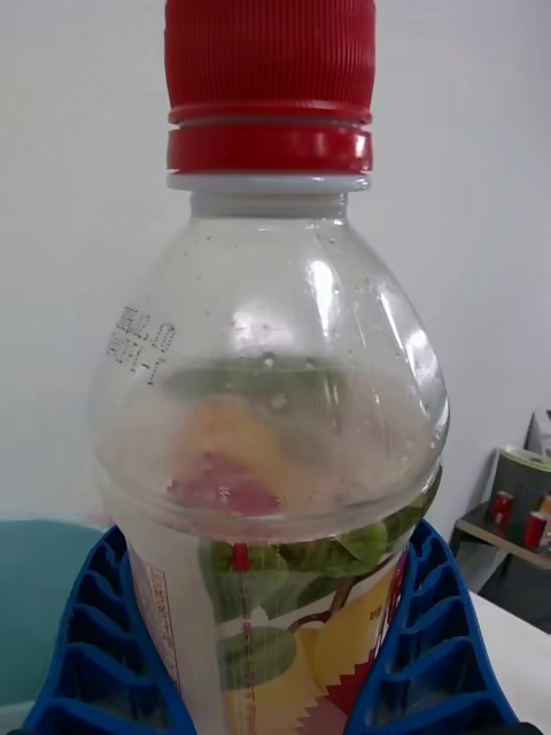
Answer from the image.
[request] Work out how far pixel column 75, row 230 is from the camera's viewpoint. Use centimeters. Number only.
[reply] 31.9
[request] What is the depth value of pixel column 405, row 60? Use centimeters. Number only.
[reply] 57.0
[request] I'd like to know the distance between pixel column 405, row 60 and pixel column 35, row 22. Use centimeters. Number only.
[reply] 46.9
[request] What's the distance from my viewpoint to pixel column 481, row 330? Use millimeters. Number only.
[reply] 983
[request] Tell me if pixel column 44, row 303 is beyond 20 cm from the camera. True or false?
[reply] true
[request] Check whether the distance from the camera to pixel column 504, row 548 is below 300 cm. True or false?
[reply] true
